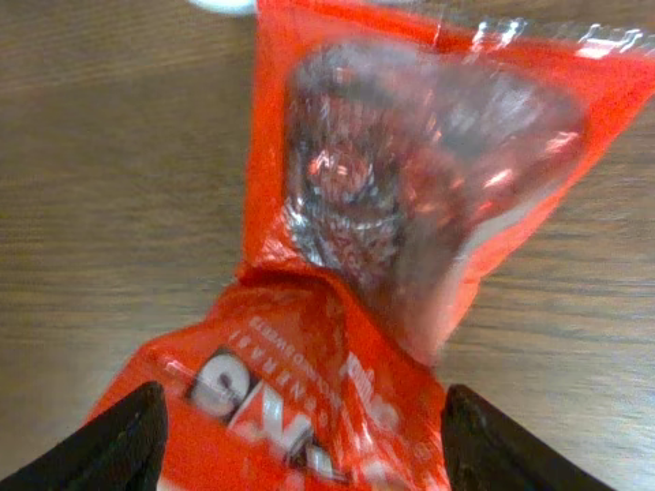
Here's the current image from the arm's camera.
Seen from the camera, the red snack packet at (x=333, y=205) lies at a depth of 117 millimetres.
The camera depth at the spot at (x=520, y=210) is 127 millimetres.
Along the camera's viewing axis, the spot at (x=264, y=308) is 113 millimetres out.
Comparing how far the spot at (x=546, y=456) and the spot at (x=307, y=315) are from the camera, the farther is the spot at (x=307, y=315).
